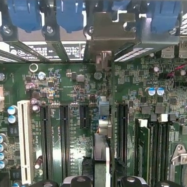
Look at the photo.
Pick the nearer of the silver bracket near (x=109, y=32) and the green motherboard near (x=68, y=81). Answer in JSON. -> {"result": "silver bracket"}
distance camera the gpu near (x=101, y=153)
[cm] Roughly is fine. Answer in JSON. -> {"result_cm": 13}
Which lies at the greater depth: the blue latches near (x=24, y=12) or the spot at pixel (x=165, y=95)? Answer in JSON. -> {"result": "spot at pixel (x=165, y=95)"}
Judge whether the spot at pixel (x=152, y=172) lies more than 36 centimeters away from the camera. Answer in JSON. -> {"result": false}
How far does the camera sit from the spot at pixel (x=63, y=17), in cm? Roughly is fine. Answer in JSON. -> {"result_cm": 8}
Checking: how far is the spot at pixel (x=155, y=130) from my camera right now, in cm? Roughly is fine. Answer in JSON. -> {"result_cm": 21}
